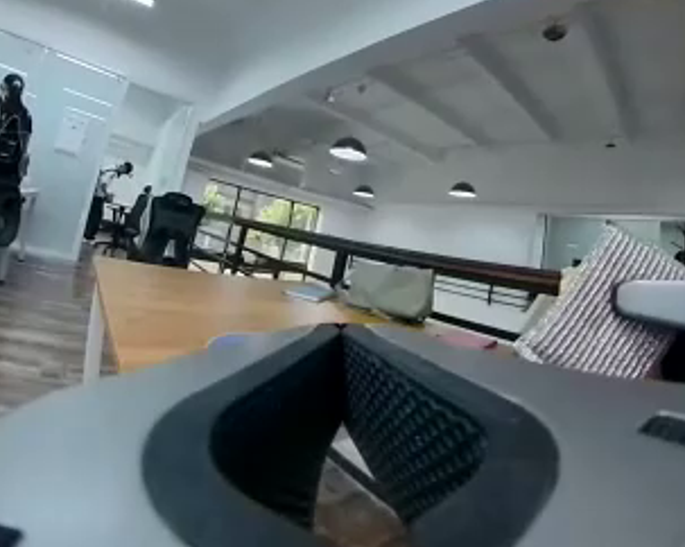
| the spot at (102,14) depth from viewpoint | 266.7 centimeters. |
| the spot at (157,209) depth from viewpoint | 271.8 centimeters. |
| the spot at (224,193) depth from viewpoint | 585.6 centimeters. |
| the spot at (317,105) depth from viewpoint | 479.9 centimeters. |
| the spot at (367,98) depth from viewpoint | 458.2 centimeters. |
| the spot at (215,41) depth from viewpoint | 359.7 centimeters. |
